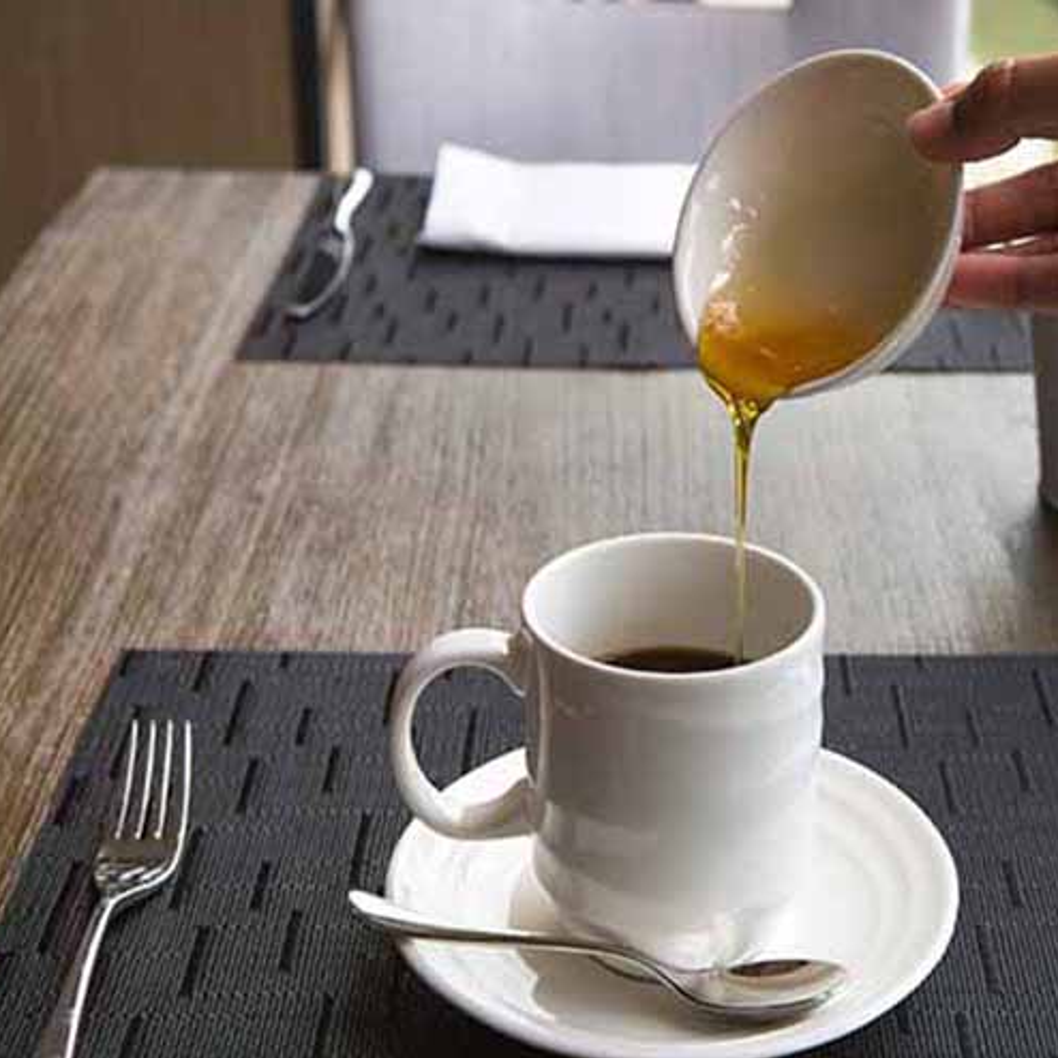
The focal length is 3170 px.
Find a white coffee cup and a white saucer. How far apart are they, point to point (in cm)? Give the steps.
White coffee cup: pixel (647, 744), depth ≈ 87.5 cm
White saucer: pixel (639, 1020), depth ≈ 88.2 cm
Offset in the image plane ≈ 7.7 cm
Depth offset = 88.2 - 87.5 = 0.7 cm
Total distance = √(offset in the image plane² + depth offset²) = √(7.7² + 0.7²) = 7.7 cm
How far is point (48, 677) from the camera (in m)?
1.057
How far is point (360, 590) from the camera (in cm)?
112.1
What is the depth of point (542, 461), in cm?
122.1
